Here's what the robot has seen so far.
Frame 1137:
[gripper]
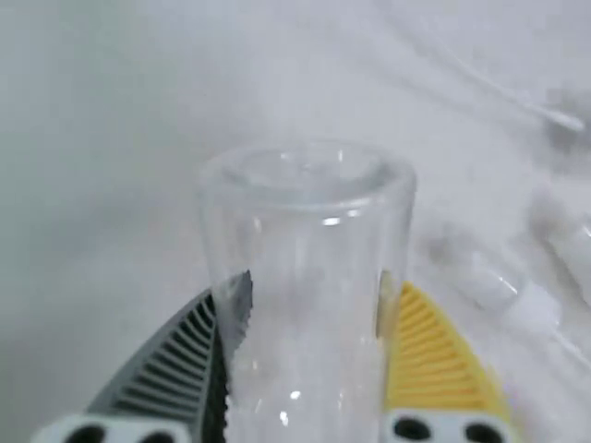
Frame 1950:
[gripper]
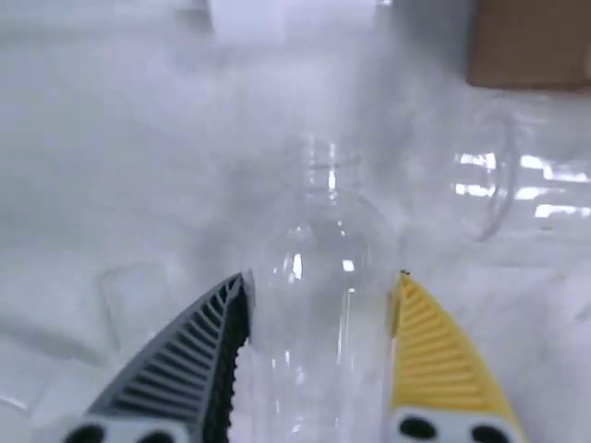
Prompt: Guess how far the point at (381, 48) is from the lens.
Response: 4.6 inches

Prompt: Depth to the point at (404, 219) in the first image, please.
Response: 6.5 inches

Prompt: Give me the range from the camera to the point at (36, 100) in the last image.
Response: 4.7 inches

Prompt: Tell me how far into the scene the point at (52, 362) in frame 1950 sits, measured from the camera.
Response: 5.7 inches

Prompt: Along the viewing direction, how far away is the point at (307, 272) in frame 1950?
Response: 5.1 inches

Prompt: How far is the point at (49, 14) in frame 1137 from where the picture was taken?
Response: 6.9 inches

